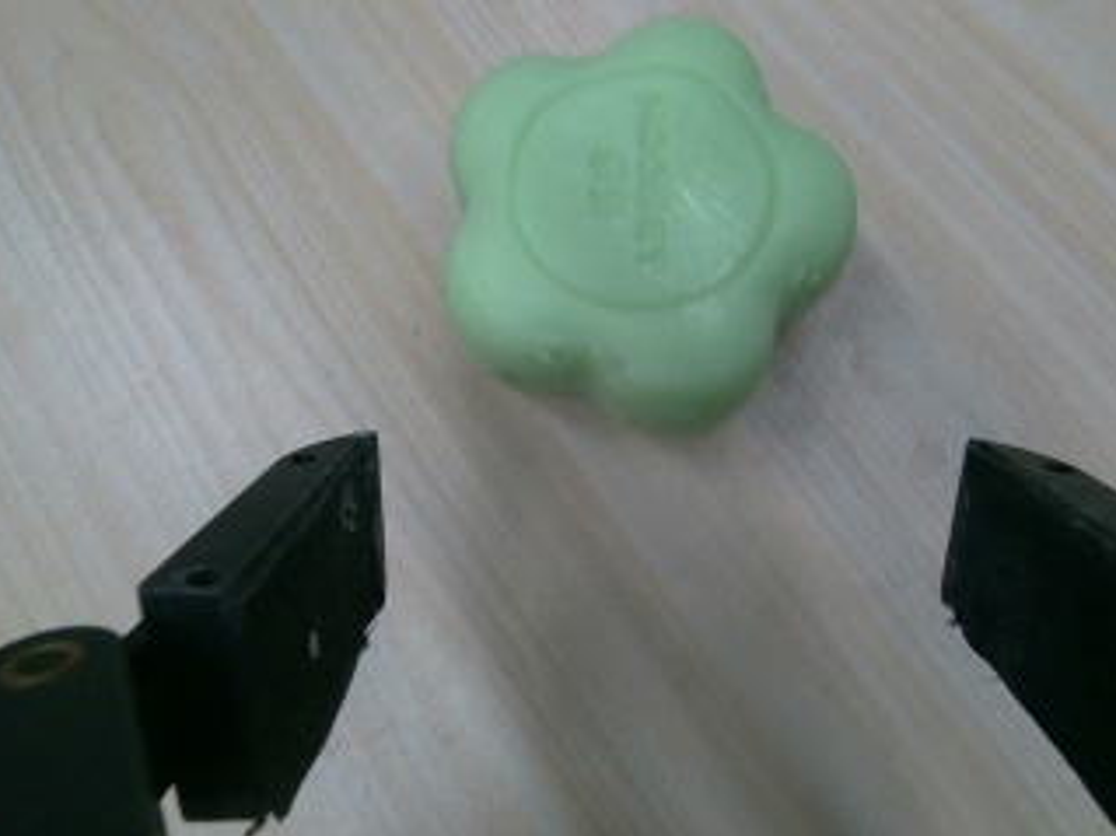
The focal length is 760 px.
Before the grasp: does the green soap located at <655, 236> fit within a 3.3 centimeters grip aperture? Answer: no
